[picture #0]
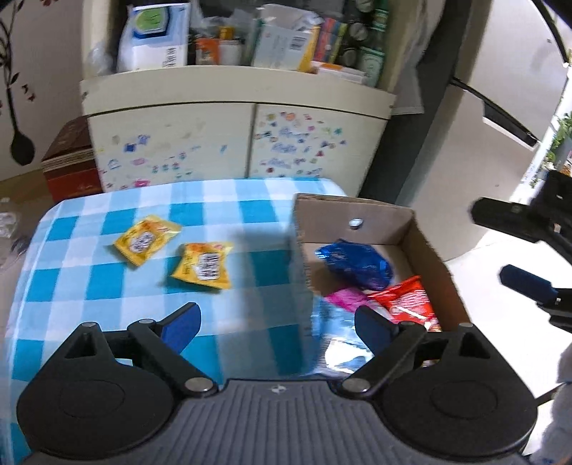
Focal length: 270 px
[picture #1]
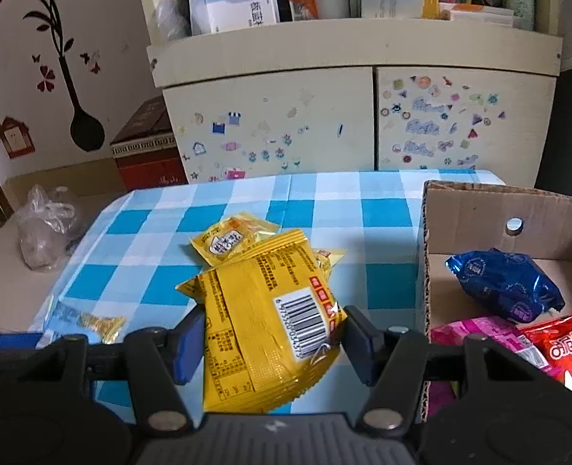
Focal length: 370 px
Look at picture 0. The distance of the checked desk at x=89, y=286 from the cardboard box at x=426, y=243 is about 18 in.
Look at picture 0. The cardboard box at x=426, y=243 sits 13 in from the camera.
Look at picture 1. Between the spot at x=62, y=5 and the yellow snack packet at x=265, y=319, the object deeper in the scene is the spot at x=62, y=5.
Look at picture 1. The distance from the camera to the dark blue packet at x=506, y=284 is 9 in.
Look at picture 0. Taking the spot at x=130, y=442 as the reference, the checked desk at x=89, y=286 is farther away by 9 in.
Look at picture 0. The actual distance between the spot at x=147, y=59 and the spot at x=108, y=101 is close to 3 in.
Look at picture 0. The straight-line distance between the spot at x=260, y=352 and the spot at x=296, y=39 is 16 in.
